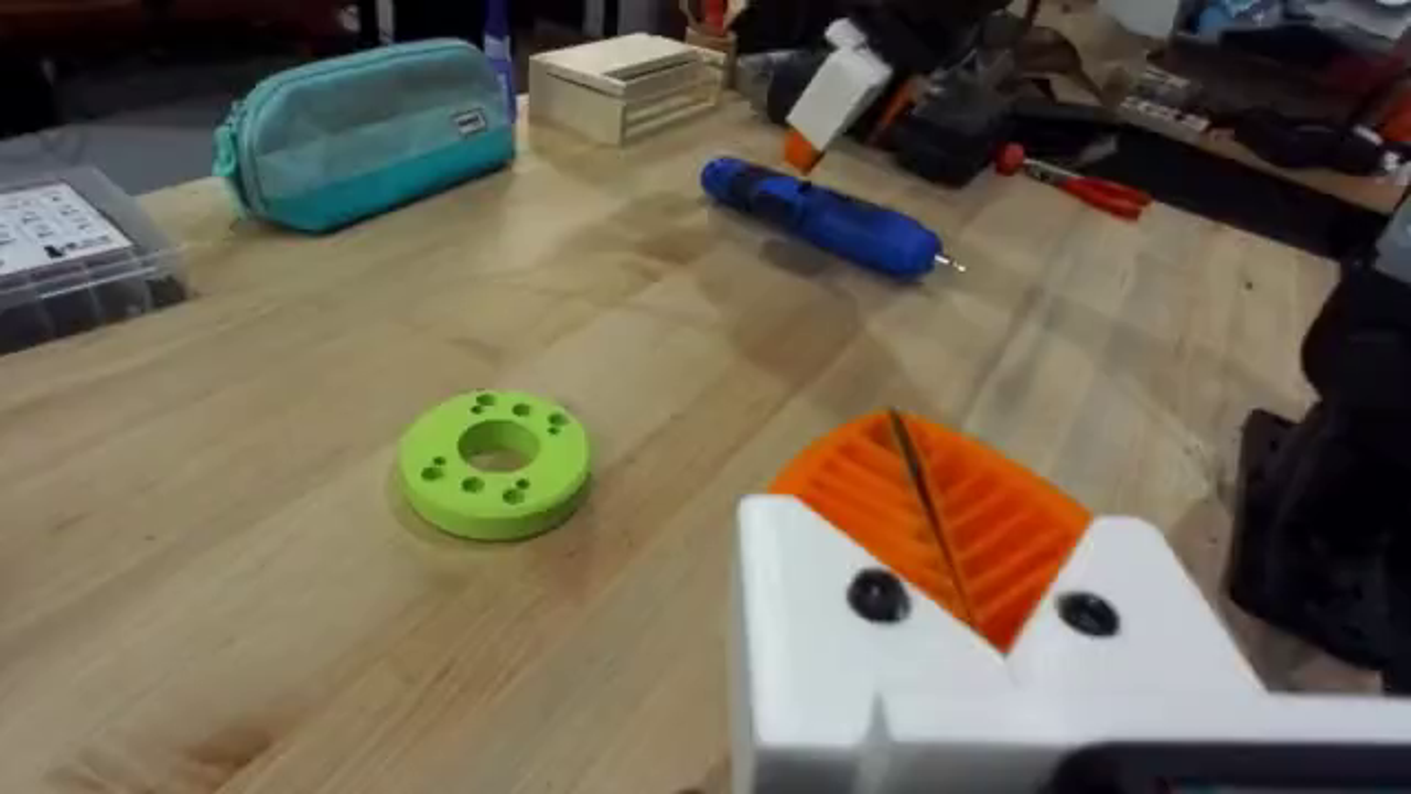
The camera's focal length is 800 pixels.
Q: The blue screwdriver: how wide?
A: 45 mm
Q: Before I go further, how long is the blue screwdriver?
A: 229 mm
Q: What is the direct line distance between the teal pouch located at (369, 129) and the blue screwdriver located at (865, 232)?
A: 370 mm
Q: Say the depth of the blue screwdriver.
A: 615 mm
